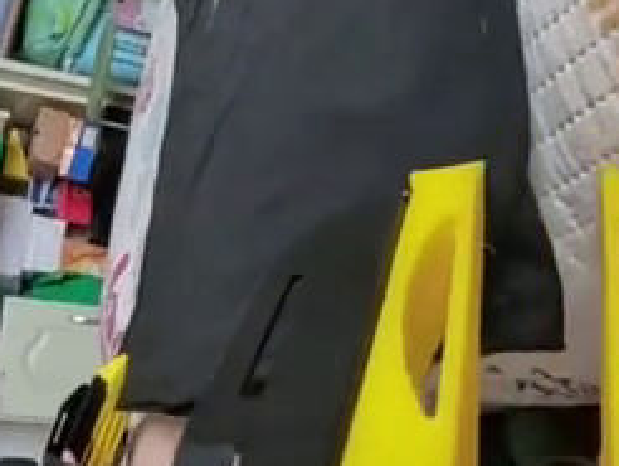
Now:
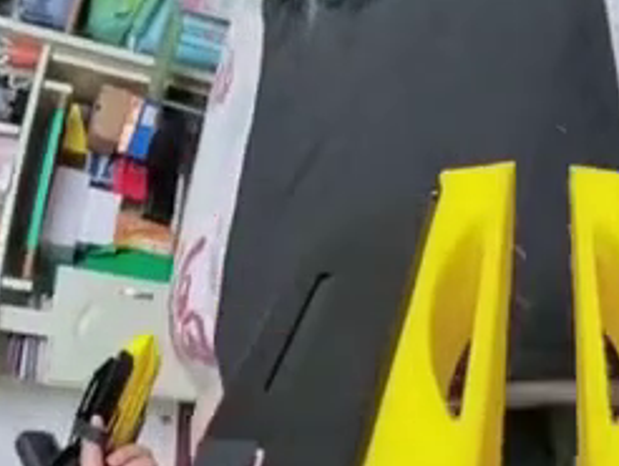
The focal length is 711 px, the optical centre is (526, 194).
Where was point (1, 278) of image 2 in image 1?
out of view
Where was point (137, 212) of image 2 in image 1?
[81, 237]
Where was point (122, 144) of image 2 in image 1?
[63, 168]
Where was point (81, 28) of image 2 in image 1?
[16, 52]
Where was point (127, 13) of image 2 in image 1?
[62, 34]
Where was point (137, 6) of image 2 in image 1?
[71, 26]
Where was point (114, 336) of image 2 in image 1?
[70, 364]
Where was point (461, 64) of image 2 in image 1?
[349, 23]
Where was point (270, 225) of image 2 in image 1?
[178, 233]
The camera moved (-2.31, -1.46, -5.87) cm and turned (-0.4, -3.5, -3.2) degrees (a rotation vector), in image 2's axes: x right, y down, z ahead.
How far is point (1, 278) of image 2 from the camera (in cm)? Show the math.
Match in image 1: out of view, so can't triangulate
Depth by eye ≈ 233.8 cm
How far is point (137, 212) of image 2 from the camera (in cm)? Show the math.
Match in image 1: (81, 237)
Lens distortion: too large to triangulate
Depth by eye ≈ 304.1 cm
